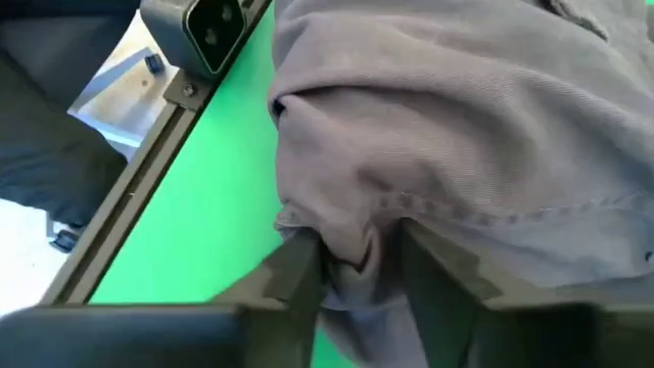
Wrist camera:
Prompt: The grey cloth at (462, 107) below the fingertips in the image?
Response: No.

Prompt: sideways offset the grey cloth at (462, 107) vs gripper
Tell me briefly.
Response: 3.1 cm right, roughly.

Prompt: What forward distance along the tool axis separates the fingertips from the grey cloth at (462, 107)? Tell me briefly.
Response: Around 0.7 cm to go.

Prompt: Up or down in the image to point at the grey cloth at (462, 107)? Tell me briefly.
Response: Up, in its own frame.

